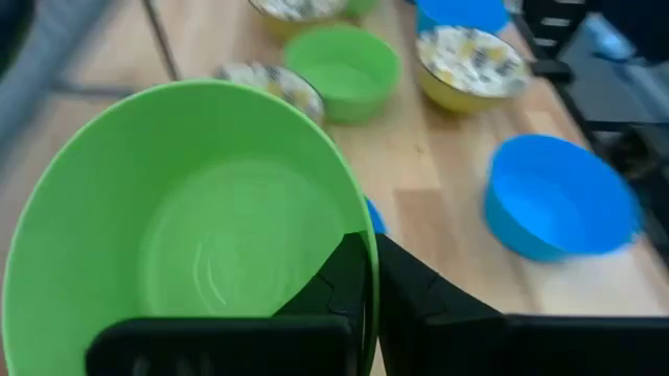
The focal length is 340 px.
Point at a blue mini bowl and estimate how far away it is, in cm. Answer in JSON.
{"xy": [562, 212], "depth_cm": 32.7}
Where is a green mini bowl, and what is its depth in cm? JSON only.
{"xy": [345, 61], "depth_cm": 40.1}
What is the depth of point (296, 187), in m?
0.134
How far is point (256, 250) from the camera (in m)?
0.136
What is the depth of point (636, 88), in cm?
185.2
